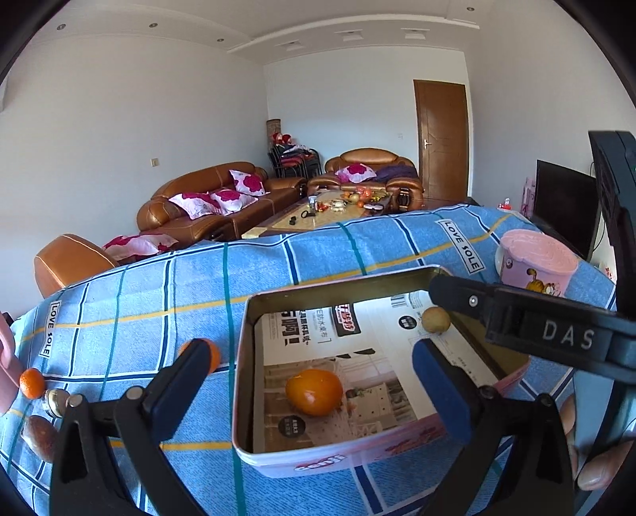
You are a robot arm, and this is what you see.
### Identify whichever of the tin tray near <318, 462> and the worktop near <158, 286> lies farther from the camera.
My answer is the worktop.

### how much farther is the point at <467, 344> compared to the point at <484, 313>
I'd say 9.5 centimeters.

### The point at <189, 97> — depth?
That's 219.3 centimeters.

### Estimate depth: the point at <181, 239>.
It's roughly 165.5 centimeters from the lens.

